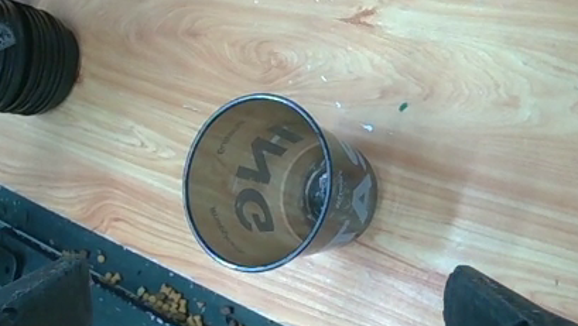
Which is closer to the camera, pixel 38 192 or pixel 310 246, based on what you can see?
pixel 310 246

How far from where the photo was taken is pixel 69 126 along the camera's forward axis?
0.519 meters

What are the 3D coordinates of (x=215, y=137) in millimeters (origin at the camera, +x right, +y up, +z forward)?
(-39, 13, 327)

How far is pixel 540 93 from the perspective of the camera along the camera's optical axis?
32.6 centimetres

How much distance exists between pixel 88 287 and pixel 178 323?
31.3cm

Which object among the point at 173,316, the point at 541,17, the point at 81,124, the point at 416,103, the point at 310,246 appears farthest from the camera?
the point at 81,124

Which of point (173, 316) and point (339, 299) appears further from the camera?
point (173, 316)

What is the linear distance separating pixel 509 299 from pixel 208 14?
38.3cm

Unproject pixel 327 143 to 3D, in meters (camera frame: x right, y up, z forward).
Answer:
(0.018, 0.009, 0.282)

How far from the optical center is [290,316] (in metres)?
0.387

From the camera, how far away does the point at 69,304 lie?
13.2cm

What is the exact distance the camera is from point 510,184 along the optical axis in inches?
12.90

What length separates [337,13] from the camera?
0.397 m

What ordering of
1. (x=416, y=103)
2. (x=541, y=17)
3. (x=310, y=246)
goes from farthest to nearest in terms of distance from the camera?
(x=416, y=103) > (x=541, y=17) > (x=310, y=246)

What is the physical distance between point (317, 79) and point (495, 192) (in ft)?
0.444

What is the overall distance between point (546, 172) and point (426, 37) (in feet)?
0.348

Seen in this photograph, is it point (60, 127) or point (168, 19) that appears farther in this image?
point (60, 127)

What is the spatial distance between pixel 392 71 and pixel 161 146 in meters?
0.188

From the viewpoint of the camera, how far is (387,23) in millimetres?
378

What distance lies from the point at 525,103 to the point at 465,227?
7.5 centimetres

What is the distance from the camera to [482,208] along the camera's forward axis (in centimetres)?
33.4

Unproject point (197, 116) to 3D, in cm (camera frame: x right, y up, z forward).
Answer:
(-6.7, 3.4, 44.7)

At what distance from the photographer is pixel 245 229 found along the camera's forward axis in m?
0.344
